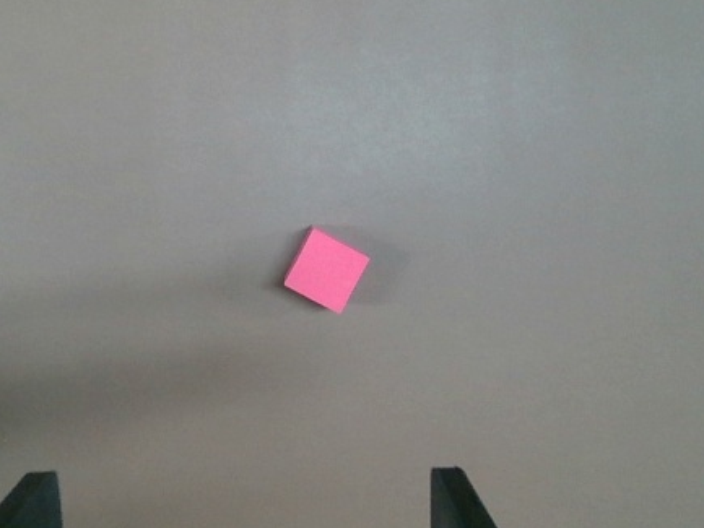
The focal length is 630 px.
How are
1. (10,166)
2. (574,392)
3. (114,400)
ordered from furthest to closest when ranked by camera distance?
(574,392) > (114,400) > (10,166)

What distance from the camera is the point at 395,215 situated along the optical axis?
64.4 cm

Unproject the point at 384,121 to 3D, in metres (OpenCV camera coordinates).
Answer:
(0.031, -0.143, 0.632)

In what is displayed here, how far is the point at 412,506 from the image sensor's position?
2.241ft

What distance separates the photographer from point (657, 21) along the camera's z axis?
2.127ft

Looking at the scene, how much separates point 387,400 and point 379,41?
365mm

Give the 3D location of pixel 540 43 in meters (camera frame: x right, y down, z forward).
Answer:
(0.186, -0.220, 0.640)

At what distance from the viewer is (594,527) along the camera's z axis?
0.706m

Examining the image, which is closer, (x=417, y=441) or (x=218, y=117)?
(x=218, y=117)

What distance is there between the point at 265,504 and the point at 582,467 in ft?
1.113

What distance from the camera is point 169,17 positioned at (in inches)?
23.55

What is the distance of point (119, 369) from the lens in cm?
63.3

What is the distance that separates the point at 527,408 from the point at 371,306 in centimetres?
19.9

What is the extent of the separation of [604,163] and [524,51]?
13.9 centimetres

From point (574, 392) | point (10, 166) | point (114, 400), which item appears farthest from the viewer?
point (574, 392)

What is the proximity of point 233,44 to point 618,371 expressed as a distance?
520 mm

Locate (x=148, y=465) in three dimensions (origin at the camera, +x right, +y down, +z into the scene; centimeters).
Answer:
(-21.4, 21.3, 64.8)

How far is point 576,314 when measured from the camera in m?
0.676

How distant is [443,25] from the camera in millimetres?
627

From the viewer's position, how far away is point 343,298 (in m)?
0.589

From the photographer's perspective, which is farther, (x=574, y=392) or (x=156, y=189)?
(x=574, y=392)

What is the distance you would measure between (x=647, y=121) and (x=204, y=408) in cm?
53.9
